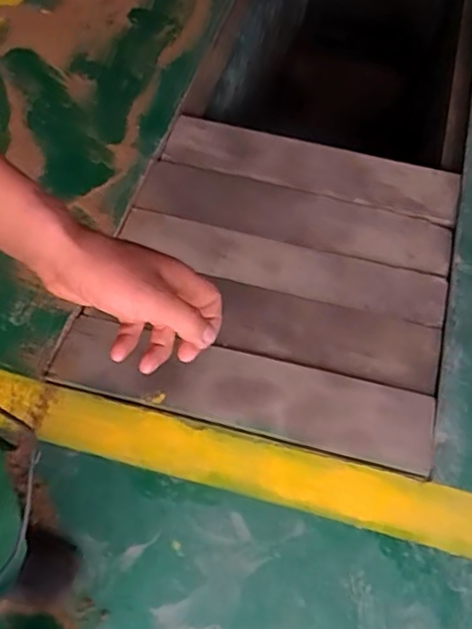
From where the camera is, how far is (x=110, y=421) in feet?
4.47

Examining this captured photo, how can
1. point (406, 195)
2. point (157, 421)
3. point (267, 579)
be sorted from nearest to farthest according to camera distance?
point (267, 579) → point (157, 421) → point (406, 195)

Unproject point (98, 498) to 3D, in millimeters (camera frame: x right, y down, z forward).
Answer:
(-281, 376, 1278)

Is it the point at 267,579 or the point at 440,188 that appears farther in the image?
the point at 440,188

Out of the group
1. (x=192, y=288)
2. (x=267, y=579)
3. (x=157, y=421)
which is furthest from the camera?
(x=157, y=421)

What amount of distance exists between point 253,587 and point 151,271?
97.6 centimetres

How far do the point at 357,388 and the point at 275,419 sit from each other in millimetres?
200

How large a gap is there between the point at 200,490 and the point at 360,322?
55.7cm

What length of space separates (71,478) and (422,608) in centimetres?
73.4

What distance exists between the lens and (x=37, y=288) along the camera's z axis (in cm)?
148.5

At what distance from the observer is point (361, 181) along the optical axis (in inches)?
66.21

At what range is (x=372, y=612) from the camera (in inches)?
46.28

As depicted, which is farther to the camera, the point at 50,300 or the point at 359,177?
the point at 359,177

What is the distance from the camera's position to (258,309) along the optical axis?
1.52m

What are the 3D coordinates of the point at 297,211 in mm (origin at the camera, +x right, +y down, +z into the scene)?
(169, -284, 1696)

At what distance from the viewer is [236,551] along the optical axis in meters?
1.24

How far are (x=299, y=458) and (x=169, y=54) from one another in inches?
51.34

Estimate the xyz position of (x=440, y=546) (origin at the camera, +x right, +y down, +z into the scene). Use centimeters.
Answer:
(40.7, 46.1, 124.1)

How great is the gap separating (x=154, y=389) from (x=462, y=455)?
26.96 inches

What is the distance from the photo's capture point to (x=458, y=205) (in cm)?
164.9

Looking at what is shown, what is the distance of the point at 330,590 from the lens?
1.20m

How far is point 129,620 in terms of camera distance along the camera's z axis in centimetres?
117.4

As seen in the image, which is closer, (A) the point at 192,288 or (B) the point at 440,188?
(A) the point at 192,288
